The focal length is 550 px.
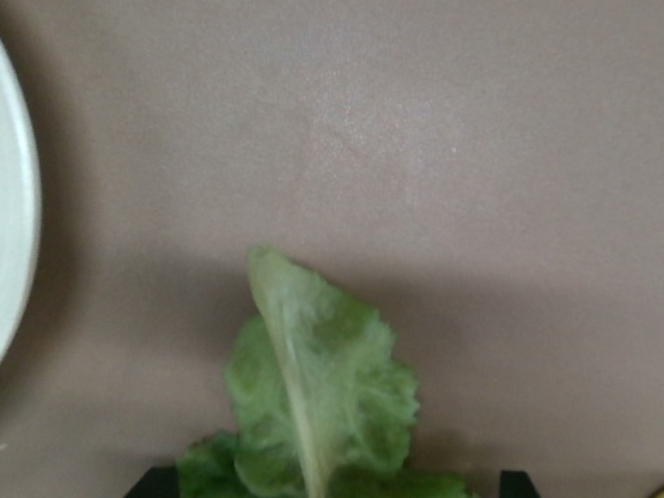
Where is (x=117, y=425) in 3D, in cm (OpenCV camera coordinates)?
(-7.3, 6.0, 18.8)

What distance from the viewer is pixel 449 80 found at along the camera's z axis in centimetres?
17.5

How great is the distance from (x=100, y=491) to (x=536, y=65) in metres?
0.205

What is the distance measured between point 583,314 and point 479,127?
7.1 centimetres

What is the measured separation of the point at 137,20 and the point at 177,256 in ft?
0.245

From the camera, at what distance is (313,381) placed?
0.162 meters

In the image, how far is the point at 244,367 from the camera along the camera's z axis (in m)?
0.174

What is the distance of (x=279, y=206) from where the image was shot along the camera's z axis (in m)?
0.181

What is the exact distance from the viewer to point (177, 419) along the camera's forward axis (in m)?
0.187

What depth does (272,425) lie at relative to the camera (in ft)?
0.561

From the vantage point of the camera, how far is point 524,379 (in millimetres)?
178

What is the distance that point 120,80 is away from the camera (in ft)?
0.595

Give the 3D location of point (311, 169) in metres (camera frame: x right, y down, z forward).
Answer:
(-0.006, -0.025, 0.179)

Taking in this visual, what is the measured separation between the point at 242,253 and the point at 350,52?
0.073 m

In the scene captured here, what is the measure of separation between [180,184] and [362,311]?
72 millimetres

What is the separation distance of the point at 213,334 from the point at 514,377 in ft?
0.337

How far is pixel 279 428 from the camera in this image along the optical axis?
0.170 meters

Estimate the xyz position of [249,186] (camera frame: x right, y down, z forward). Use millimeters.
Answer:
(-26, -20, 181)
